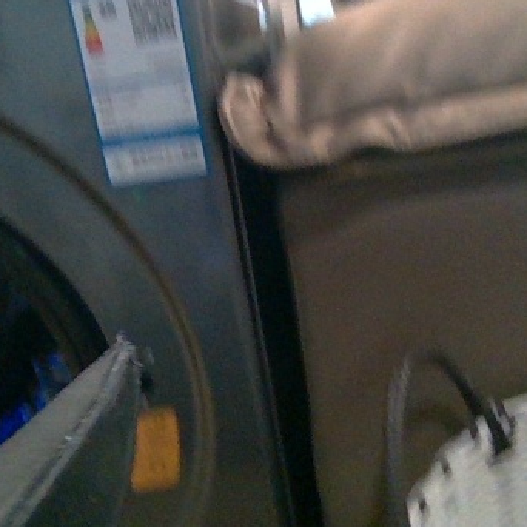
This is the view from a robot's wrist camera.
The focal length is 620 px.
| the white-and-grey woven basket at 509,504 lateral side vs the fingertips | Right. |
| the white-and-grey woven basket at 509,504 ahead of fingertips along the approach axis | 0.189 m. |
